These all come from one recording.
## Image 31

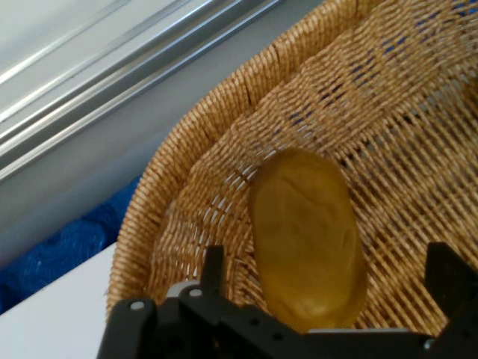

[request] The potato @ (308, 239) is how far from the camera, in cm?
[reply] around 20.9 centimeters
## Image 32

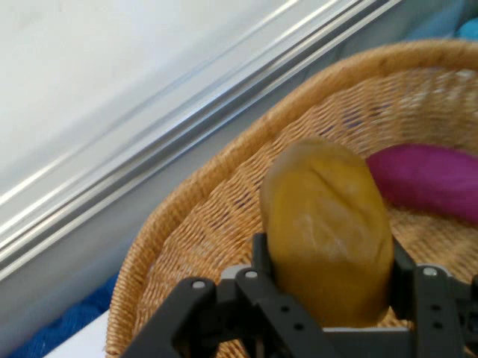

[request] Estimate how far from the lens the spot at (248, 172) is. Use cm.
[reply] around 34.2 centimeters
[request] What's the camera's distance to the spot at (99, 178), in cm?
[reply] around 45.5 centimeters
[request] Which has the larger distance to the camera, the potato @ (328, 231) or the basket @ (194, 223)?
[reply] the basket
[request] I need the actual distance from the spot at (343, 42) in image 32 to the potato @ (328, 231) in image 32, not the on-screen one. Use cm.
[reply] around 41.8 centimeters
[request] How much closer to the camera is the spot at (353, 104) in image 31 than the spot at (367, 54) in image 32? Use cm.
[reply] 6.6 centimeters
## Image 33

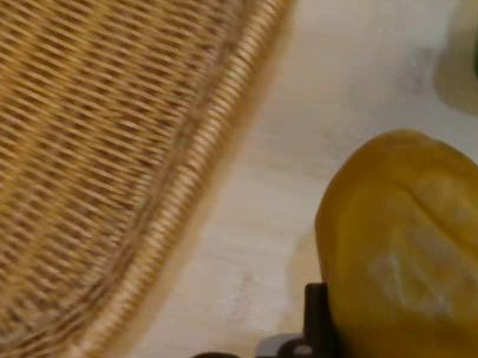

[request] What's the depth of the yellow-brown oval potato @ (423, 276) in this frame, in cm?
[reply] around 14.8 centimeters
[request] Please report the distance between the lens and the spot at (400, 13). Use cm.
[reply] around 32.8 centimeters
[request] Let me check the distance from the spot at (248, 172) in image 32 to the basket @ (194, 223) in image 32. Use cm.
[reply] around 5.6 centimeters
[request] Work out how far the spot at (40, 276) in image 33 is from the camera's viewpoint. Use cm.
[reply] around 32.8 centimeters
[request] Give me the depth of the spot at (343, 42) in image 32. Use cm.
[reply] around 51.7 centimeters
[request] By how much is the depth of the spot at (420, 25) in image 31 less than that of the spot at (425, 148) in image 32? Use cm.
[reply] 6.8 centimeters
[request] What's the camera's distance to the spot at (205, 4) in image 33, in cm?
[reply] around 34.8 centimeters
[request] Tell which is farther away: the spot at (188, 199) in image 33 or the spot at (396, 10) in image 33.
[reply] the spot at (396, 10) in image 33
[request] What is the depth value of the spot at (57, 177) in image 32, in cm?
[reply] around 46.0 centimeters
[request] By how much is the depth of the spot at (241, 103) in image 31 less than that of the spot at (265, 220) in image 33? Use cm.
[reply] 9.5 centimeters
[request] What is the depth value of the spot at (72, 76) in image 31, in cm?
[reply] around 35.0 centimeters
